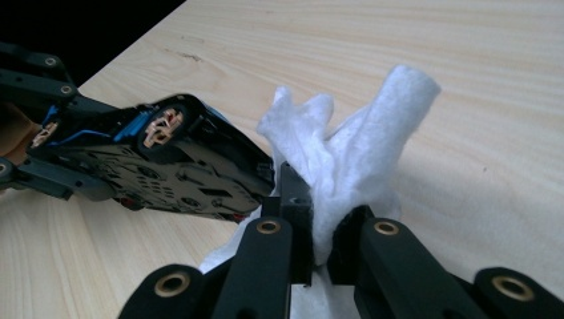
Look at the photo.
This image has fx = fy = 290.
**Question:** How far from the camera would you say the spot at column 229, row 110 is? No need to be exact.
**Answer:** Its depth is about 21 centimetres.

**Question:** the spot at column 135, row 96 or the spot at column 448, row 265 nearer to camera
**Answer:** The spot at column 448, row 265 is nearer the lens.

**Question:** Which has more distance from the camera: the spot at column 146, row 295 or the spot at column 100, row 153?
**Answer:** My answer is the spot at column 100, row 153.

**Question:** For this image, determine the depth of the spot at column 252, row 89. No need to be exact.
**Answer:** Around 21 centimetres.

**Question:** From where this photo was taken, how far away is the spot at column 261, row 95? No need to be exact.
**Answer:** Roughly 20 centimetres from the viewpoint.

